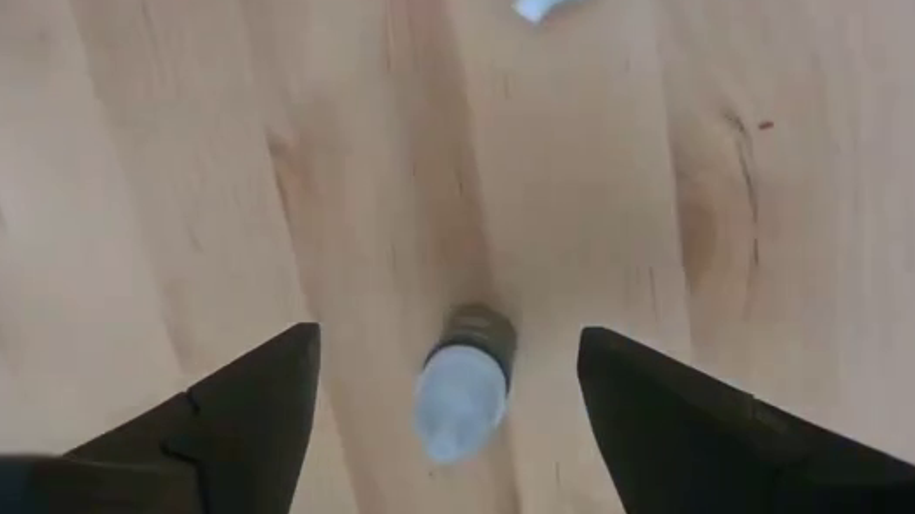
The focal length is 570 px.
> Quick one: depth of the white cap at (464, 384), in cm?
about 11.2 centimetres
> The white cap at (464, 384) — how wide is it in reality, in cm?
about 1.8 centimetres
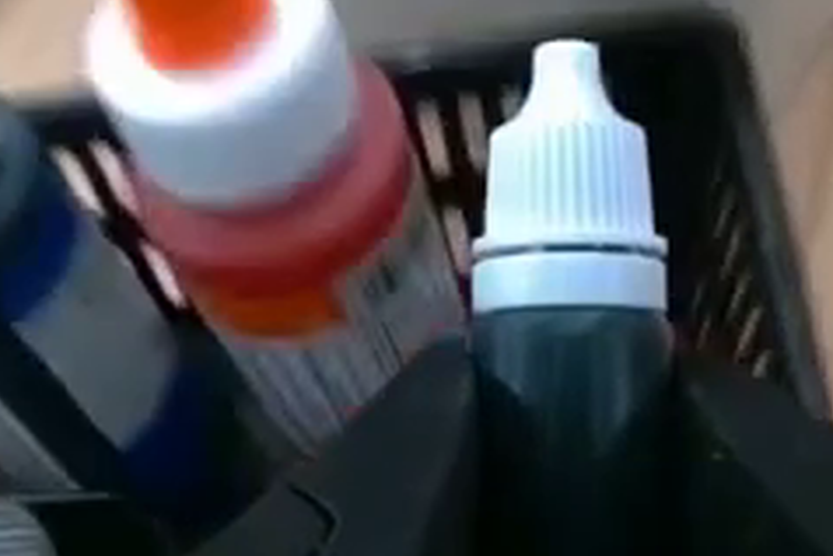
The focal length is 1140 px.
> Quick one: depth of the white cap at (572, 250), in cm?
about 9.7 centimetres
